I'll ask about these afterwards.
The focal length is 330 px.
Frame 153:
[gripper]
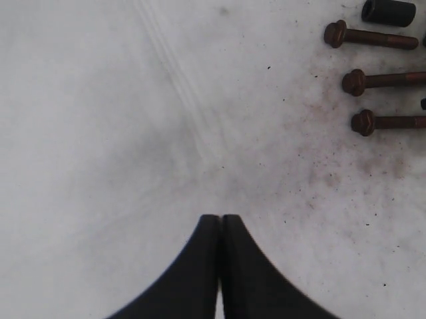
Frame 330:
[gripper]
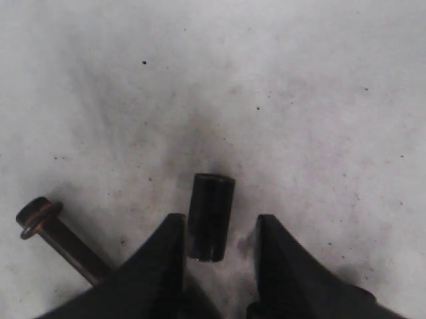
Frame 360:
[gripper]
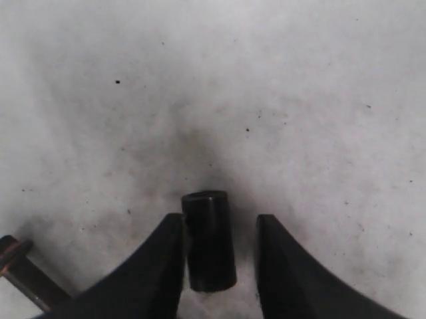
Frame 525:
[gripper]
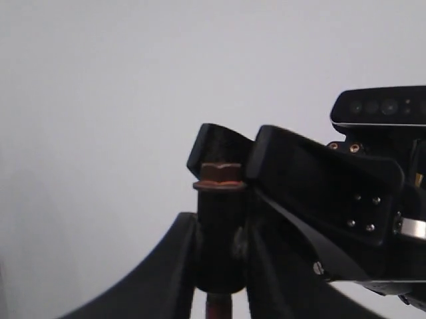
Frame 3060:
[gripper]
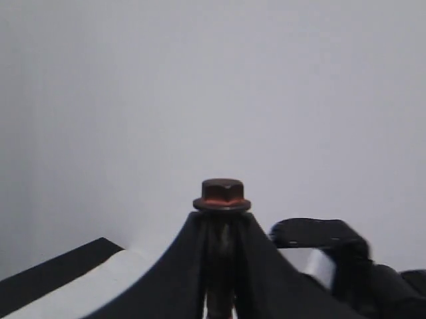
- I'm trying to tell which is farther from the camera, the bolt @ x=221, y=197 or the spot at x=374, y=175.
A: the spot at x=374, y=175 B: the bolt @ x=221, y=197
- A
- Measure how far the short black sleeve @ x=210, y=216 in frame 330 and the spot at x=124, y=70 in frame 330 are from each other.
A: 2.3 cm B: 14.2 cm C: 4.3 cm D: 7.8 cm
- D
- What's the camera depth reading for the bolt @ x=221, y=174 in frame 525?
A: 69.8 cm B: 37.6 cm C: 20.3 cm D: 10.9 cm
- D
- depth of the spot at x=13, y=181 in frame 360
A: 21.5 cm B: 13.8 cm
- B
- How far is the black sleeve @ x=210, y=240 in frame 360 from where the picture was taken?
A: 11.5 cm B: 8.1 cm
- A
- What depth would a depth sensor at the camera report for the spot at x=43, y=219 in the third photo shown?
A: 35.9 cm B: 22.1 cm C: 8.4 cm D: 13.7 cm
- D
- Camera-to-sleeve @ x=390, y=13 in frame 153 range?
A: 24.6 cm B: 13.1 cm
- A
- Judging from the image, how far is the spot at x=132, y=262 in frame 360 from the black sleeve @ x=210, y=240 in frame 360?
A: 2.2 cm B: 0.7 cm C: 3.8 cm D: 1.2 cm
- C
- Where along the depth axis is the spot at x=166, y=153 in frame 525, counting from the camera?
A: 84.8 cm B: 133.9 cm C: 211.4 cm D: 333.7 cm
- A
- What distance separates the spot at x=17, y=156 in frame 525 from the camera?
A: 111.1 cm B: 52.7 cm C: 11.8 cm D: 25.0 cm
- A
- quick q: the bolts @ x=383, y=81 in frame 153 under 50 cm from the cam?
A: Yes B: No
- A
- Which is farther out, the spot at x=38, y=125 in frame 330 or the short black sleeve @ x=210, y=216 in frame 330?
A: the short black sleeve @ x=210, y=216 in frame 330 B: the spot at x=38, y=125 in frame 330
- B
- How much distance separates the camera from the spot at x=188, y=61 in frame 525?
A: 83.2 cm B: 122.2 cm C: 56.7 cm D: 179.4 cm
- A
